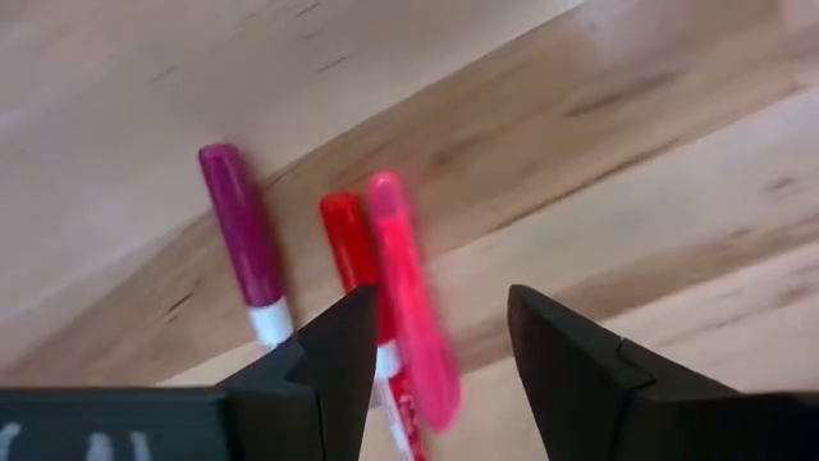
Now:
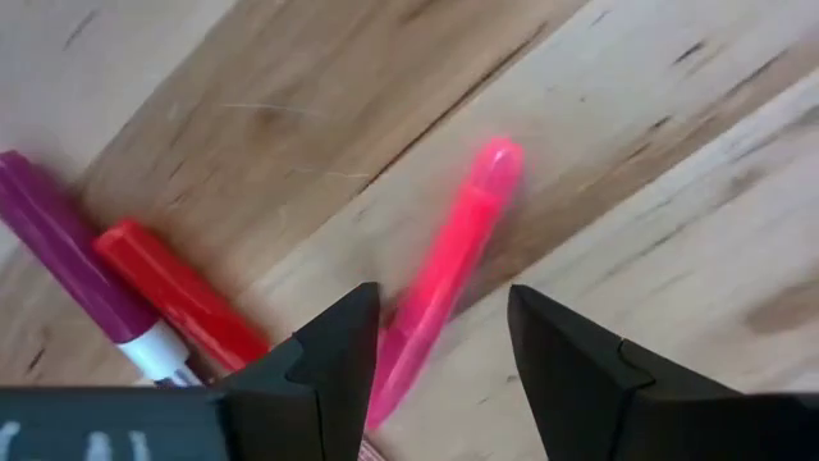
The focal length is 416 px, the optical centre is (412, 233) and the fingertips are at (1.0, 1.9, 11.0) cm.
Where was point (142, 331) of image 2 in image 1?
[269, 302]
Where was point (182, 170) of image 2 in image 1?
[361, 182]
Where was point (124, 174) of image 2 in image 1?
[312, 178]
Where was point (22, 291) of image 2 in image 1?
[196, 245]
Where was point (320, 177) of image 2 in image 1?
[468, 210]
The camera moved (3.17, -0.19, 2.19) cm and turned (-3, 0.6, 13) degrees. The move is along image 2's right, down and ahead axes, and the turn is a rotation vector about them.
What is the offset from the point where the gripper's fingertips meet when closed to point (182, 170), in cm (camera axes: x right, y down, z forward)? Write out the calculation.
In image 1: (361, 182)
Lens distortion: small
Without the rotation = (361, 182) rotated by (3, -0.6, -13) degrees = (343, 173)
Parallax in x = 343 - 182 = 161 px
Pixels from centre = 343 - 412 = -69 px
Depth = (focal length * move right - pixels from centre * move ahead) / parallax = (416 * 3.17 - (-69) * 2.19) / 161 = (1318.72 - (-151.11)) / 161 = 1469.83 / 161 = 9.1 cm
Right of the camera = (x - centre x) * depth / focal length = (182 - 412) * 9.1 / 416 = -5.0 cm
Down from the camera = (y - centre y) * depth / focal length = (170 - 233) * 9.1 / 416 = -1.4 cm
Offset = (right, down, depth) - fingertips = (-5.0, -1.4, 9.1) - (1.0, 1.9, 11.0) = (-6.0, -3.3, -1.9) cm
If I closed now, would that point be between the fingertips? no
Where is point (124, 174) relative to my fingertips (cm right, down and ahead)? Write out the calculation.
In image 1: (312, 178)
Lens distortion: small
Without the rotation = (312, 178) rotated by (3, -0.6, -13) degrees = (294, 180)
Parallax in x = 294 - 124 = 170 px
Pixels from centre = 294 - 412 = -118 px
Depth = (focal length * move right - pixels from centre * move ahead) / parallax = (416 * 3.17 - (-118) * 2.19) / 170 = (1318.72 - (-258.42)) / 170 = 1577.14 / 170 = 9.3 cm
Right of the camera = (x - centre x) * depth / focal length = (124 - 412) * 9.3 / 416 = -6.4 cm
Down from the camera = (y - centre y) * depth / focal length = (174 - 233) * 9.3 / 416 = -1.3 cm
Offset = (right, down, depth) - fingertips = (-6.4, -1.3, 9.3) - (1.0, 1.9, 11.0) = (-7.4, -3.2, -1.7) cm
If I closed now, would that point be between the fingertips? no
